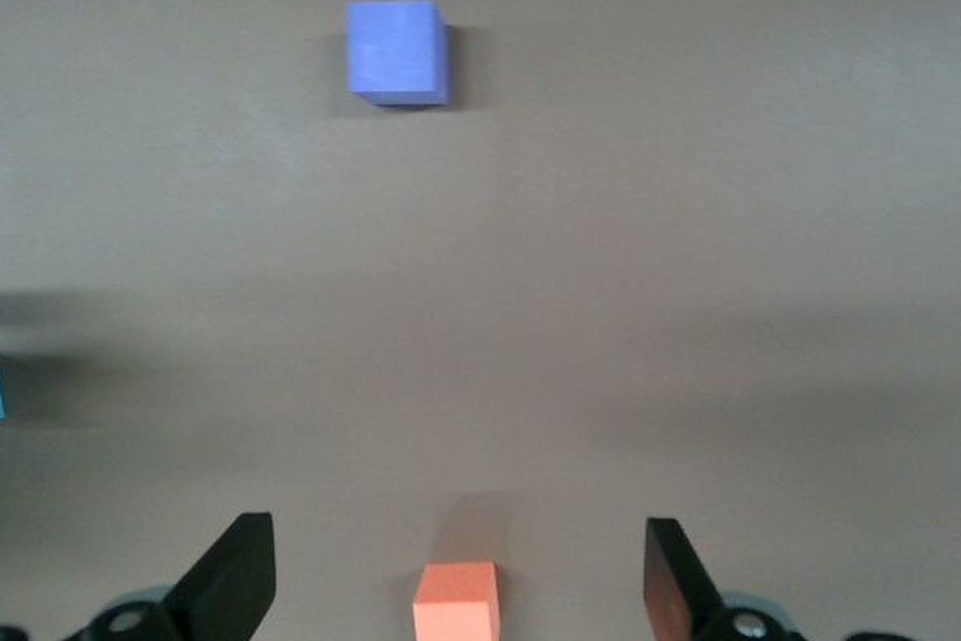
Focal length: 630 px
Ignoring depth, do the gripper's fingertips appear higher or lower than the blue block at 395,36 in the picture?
Lower
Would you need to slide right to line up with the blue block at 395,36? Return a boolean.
False
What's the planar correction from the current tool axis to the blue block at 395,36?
Left by 2.4 inches / up by 8.1 inches
